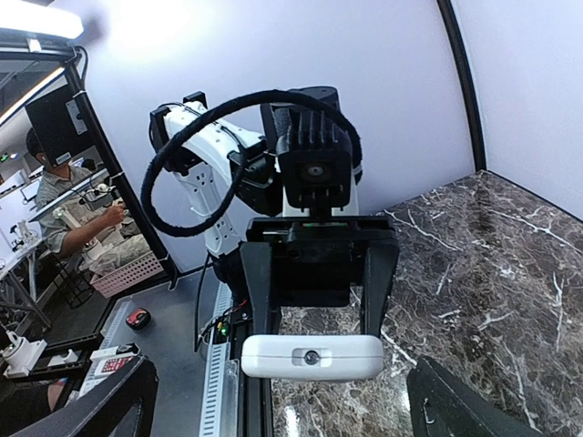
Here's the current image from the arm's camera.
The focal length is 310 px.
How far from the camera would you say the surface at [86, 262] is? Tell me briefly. The camera is separated from the surface at [86, 262] by 1056 mm.
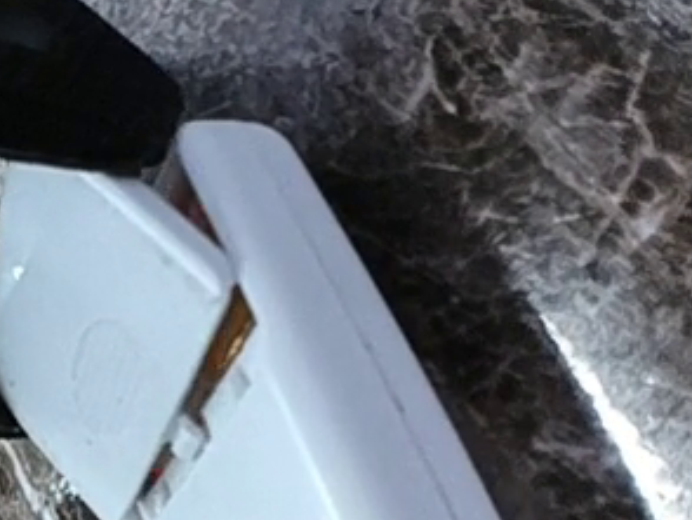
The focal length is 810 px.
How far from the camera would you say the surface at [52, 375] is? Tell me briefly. The camera is separated from the surface at [52, 375] by 96 mm.
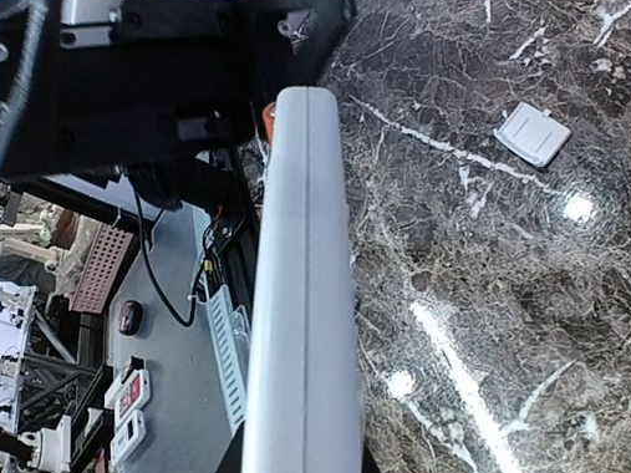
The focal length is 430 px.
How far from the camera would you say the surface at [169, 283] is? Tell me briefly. The camera is separated from the surface at [169, 283] by 662 mm.
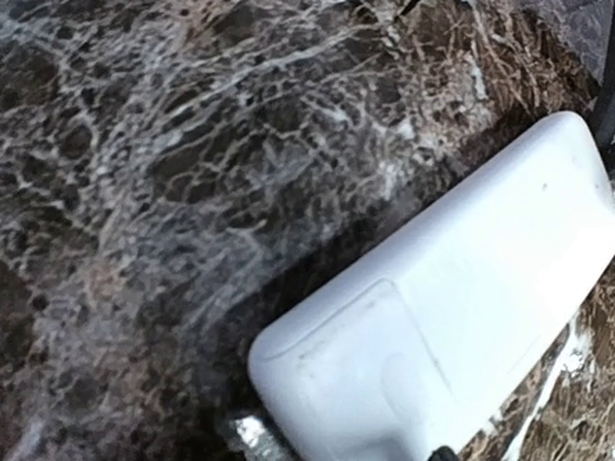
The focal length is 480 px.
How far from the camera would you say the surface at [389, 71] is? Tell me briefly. The camera is separated from the surface at [389, 71] by 125 mm.
